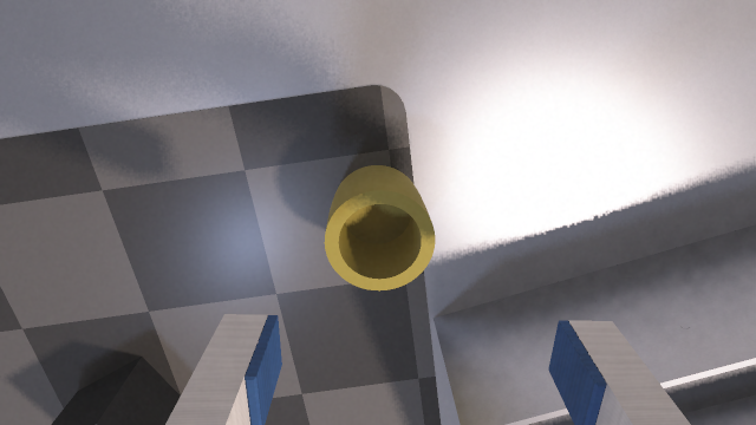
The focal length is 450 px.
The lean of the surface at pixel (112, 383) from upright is 0°.
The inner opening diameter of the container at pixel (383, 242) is 1 inch.
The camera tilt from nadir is 22°.
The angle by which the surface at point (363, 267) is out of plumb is 0°.
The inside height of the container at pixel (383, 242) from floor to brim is 1 inch.
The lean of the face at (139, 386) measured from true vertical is 0°.
